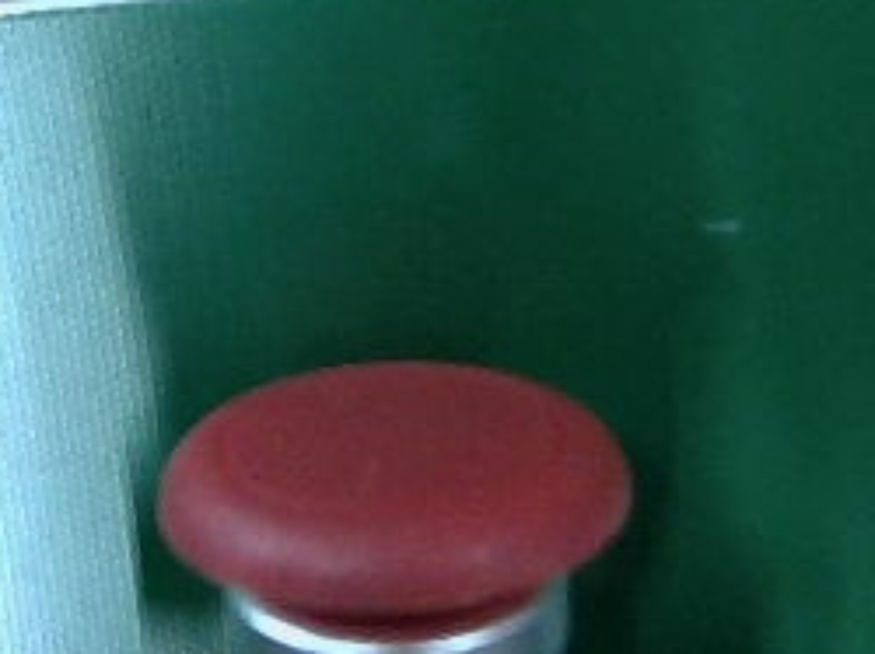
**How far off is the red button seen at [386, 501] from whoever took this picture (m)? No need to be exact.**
0.14 m.

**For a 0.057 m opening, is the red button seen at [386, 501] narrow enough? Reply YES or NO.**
YES.

